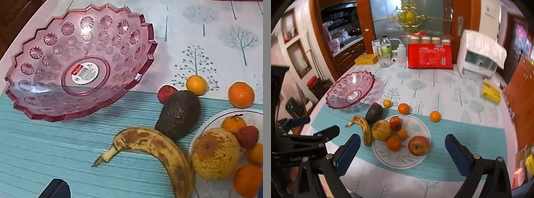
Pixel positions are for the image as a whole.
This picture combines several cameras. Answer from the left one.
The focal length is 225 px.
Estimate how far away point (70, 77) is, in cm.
40.8
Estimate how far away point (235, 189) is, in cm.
28.8
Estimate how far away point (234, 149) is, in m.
0.278
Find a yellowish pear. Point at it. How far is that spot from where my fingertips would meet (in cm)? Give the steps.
Where the fingertips would meet: at (161, 176), depth ~ 13.1 cm
Yellowish pear: at (215, 153), depth ~ 27.4 cm
Forward = object depth - fingertip depth = 27.4 - 13.1 = 14.3 cm
Right of the fingertips ~ 6.7 cm
Down from the fingertips ~ 1.0 cm
Total distance = sqrt(forward**2 + right**2 + down**2) = sqrt(14.3**2 + 6.7**2 + 1.0**2) = 15.8 cm
